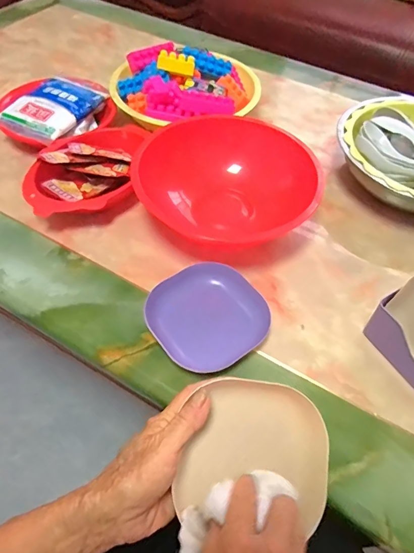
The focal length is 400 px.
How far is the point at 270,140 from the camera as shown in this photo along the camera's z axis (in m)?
0.553

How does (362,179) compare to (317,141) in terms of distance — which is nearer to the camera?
(362,179)

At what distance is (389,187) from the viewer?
53.8 cm

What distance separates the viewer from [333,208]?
61.0 cm

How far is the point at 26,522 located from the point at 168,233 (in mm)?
375

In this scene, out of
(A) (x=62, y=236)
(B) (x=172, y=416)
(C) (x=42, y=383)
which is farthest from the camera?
(C) (x=42, y=383)

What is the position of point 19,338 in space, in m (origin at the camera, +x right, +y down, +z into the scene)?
(-0.470, 0.157, 0.993)

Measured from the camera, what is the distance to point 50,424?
853 mm

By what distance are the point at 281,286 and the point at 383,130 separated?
12.31 inches

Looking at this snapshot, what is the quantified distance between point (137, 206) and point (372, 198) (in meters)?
0.376

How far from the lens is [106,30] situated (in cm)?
95.8

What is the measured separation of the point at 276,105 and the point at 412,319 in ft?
1.721

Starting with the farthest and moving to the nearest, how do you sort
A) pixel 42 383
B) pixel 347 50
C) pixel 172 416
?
pixel 347 50 → pixel 42 383 → pixel 172 416

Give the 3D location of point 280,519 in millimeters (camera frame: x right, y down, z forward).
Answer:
(52, 171, 278)

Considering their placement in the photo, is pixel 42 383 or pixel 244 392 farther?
pixel 42 383

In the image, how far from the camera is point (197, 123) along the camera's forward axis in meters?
0.574

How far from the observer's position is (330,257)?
541mm

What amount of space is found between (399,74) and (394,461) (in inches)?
46.67

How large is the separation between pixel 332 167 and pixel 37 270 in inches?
19.55

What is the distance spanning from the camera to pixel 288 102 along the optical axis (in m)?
0.776

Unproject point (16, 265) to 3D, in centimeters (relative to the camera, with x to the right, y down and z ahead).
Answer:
(-24.5, -1.4, 50.9)

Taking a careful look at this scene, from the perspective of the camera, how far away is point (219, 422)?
339 mm

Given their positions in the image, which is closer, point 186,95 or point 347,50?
point 186,95
